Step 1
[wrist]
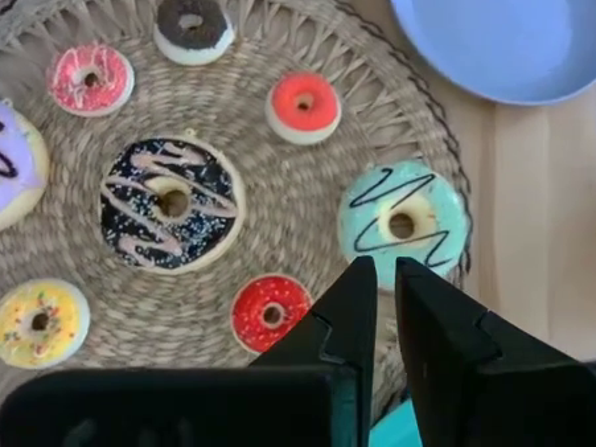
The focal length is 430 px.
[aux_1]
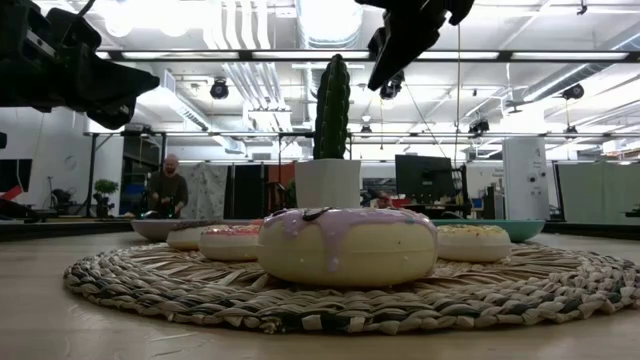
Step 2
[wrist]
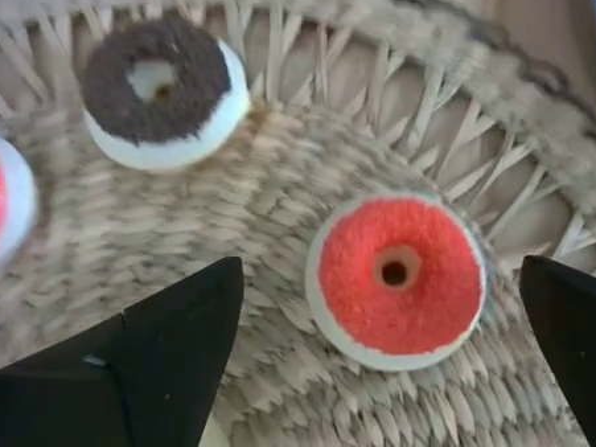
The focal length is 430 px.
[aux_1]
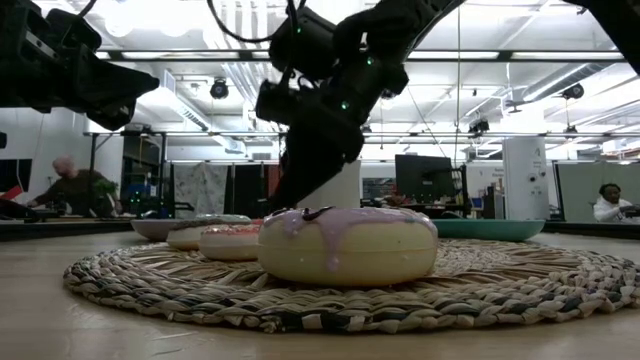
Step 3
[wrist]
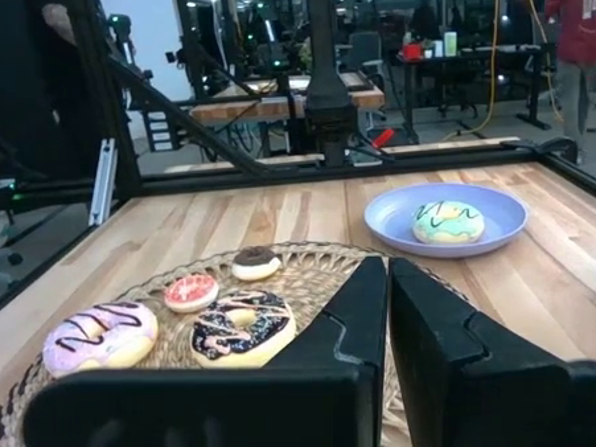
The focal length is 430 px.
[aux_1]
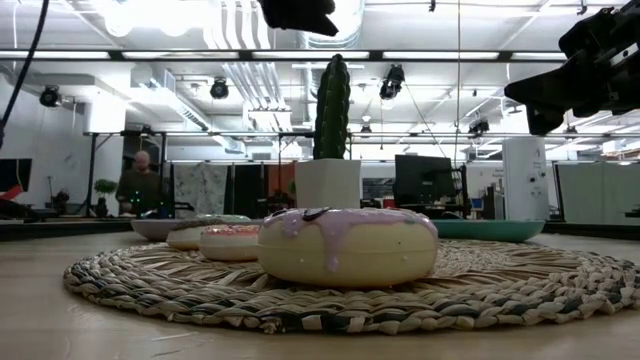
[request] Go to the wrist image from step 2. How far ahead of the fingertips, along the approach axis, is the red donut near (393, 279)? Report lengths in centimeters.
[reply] 0.6
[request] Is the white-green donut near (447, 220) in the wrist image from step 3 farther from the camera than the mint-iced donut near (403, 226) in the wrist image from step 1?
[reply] yes
